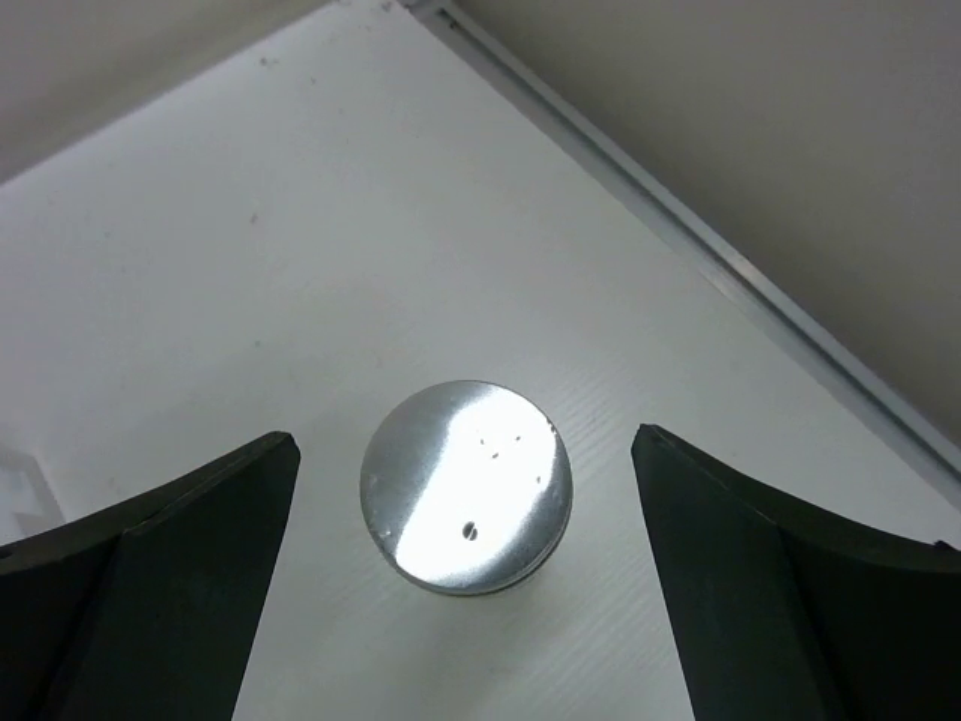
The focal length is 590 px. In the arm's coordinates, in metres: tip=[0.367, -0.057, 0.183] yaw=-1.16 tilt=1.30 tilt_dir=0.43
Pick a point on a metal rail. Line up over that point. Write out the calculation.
Metal rail: at (721, 271)
Going straight down, the gripper lands at: (465, 447)
Gap right in the picture ≈ 0.139 m
Gap up in the picture ≈ 0.156 m
Picture right, in the arm's axes = (cos(yaw), sin(yaw)) = (cos(-1.16), sin(-1.16)) = (0.399, -0.917)
Picture up, in the arm's axes = (-sin(yaw), cos(yaw)) = (0.917, 0.399)
Move = gap right × picture right + gap up × picture up = 0.139 × (0.399, -0.917) + 0.156 × (0.917, 0.399) = (0.199, -0.065) m
New position = tip + move = (0.367, -0.057) + (0.199, -0.065) = (0.566, -0.122) m
Distance to move = √(0.199² + (-0.065)²) = 0.209 m
Already lined up (within 0.02 m)? 0.209 ≥ 0.02, so no
